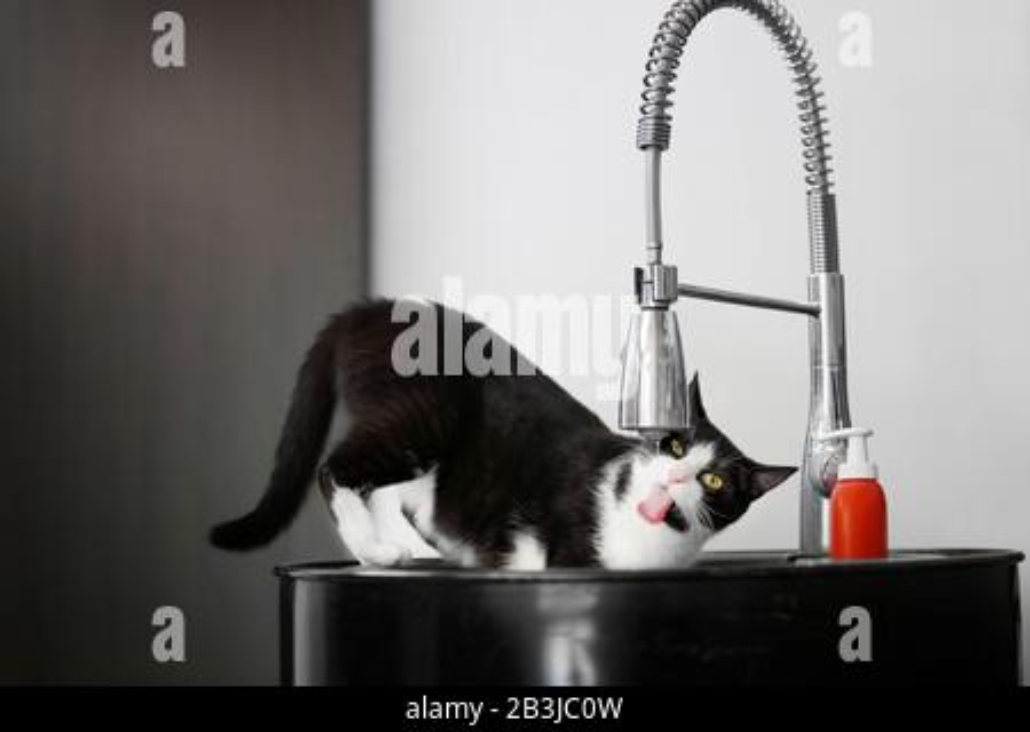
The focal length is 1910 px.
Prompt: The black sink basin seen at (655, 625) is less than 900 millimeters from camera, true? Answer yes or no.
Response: No

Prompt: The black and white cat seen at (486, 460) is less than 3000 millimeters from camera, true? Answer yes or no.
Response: Yes

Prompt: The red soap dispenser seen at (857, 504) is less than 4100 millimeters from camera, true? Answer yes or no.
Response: Yes

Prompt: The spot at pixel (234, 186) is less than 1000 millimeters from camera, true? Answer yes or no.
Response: No

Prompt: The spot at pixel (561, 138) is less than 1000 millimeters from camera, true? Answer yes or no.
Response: No

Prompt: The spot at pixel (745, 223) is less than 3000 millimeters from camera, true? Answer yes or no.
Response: Yes

